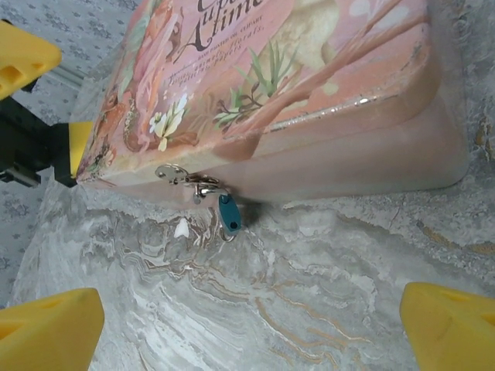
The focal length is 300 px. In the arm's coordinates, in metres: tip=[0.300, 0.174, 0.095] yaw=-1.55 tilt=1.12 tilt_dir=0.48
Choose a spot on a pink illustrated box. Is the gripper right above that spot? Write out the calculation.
Pink illustrated box: pixel (284, 100)
Going straight down, the gripper lands at: (362, 315)
Gap right in the image ≈ 0.023 m, ignoring height (the point only appears left of the landing spot because of the viewpoint)
Gap up in the image ≈ 0.062 m
Image right, in the arm's axes = (cos(yaw), sin(yaw)) = (cos(-1.55), sin(-1.55)) = (0.021, -1.000)
Image up, in the arm's axes = (-sin(yaw), cos(yaw)) = (1.000, 0.021)
Move = gap right × image right + gap up × image up = 0.023 × (0.021, -1.000) + 0.062 × (1.000, 0.021) = (0.062, -0.022) m
Goal = tip + move = (0.300, 0.174) + (0.062, -0.022) = (0.362, 0.152) m
Distance to move = √(0.062² + (-0.022)²) = 0.066 m
Lined up (within 0.02 m)? 0.066 ≥ 0.02, so no
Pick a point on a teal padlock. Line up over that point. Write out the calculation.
Teal padlock: pixel (227, 206)
Going straight down, the gripper lands at: (362, 315)
Gap right in the image ≈ -0.061 m
Gap up in the image ≈ 0.066 m
Image right, in the arm's axes = (cos(yaw), sin(yaw)) = (cos(-1.55), sin(-1.55)) = (0.021, -1.000)
Image up, in the arm's axes = (-sin(yaw), cos(yaw)) = (1.000, 0.021)
Move = gap right × image right + gap up × image up = -0.061 × (0.021, -1.000) + 0.066 × (1.000, 0.021) = (0.065, 0.062) m
Goal = tip + move = (0.300, 0.174) + (0.065, 0.062) = (0.365, 0.236) m
Distance to move = √(0.065² + 0.062²) = 0.090 m
Lined up already (within 0.02 m)? 0.090 ≥ 0.02, so no
